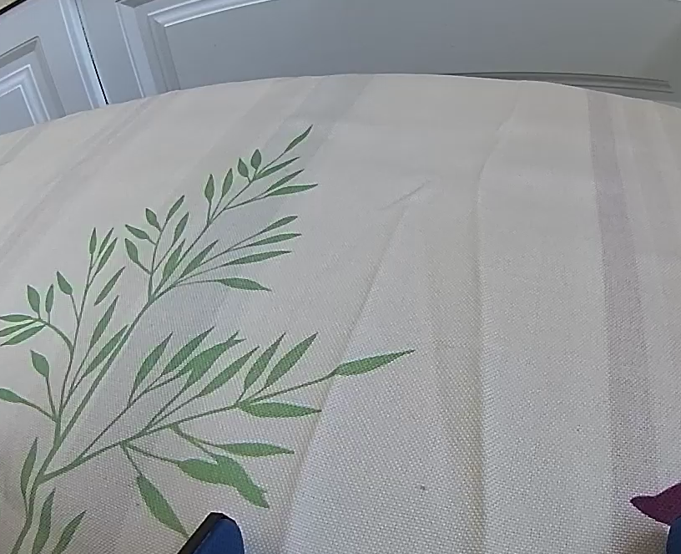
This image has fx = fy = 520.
If I'm looking through this camera, how far away is the point at (368, 0)?
Answer: Somewhere near 0.485 m.
How far from the camera would you say the point at (218, 405) is?
Answer: That's 0.138 m.
how far between the point at (72, 312) and the point at (580, 73)
Answer: About 0.565 m.
Depth of the point at (114, 394) from the viewer?
Answer: 0.148 m.
Checking: how far is the point at (628, 406) from the point at (114, 394)?
Answer: Close to 0.149 m.
Would you say the point at (515, 43) or the point at (628, 406) is farther from the camera?
Answer: The point at (515, 43) lies farther out.
How far from the point at (368, 0) is the point at (515, 43)?
Answer: Around 0.165 m, point to point.
